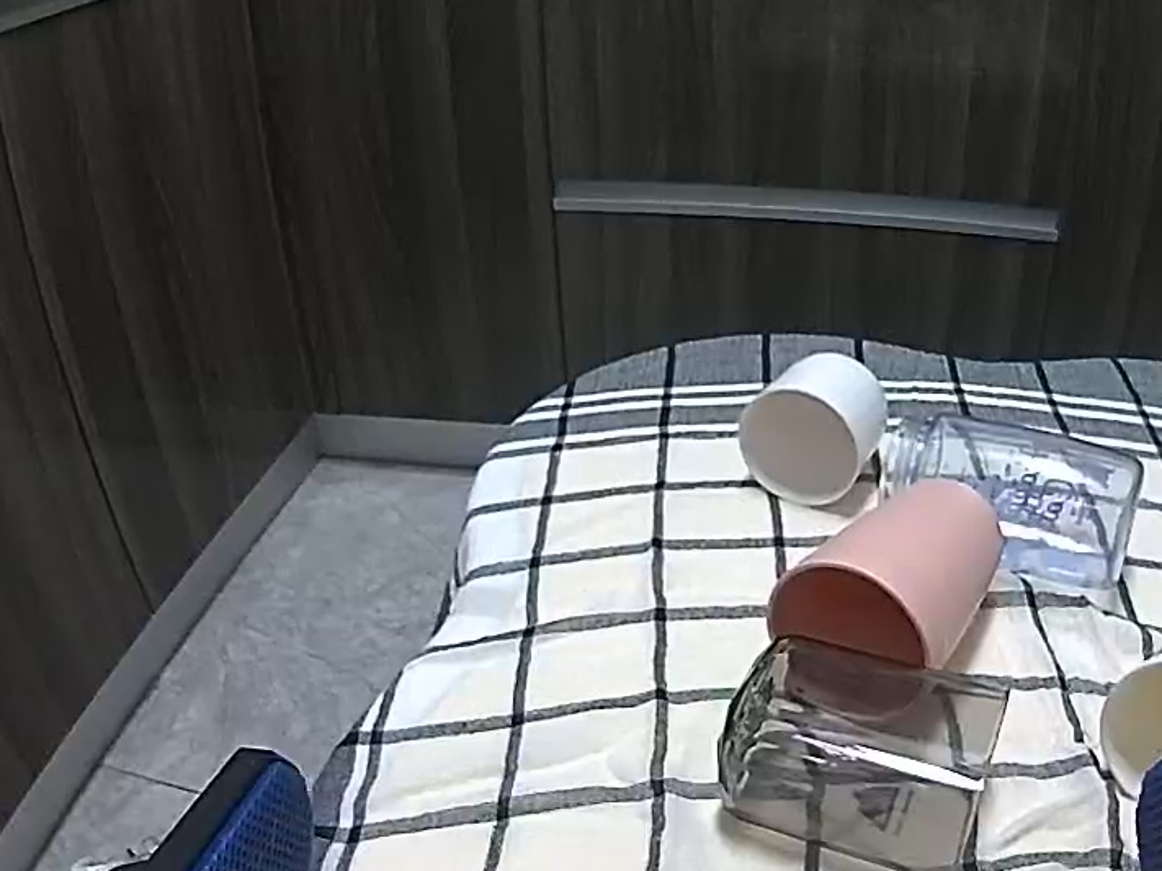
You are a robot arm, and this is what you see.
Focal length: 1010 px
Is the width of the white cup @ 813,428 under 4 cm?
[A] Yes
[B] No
[B]
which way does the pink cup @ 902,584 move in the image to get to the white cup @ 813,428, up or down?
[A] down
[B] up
[B]
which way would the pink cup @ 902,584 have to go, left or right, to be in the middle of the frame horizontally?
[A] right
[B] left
[B]
